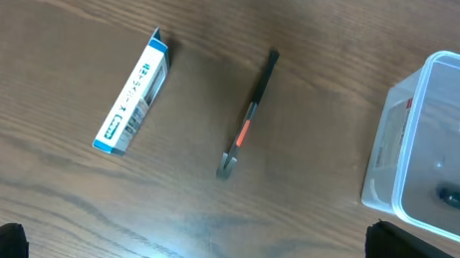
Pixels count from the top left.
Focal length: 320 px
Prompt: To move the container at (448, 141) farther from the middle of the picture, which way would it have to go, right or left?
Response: Right.

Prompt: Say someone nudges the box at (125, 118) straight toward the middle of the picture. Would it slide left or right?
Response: Right.

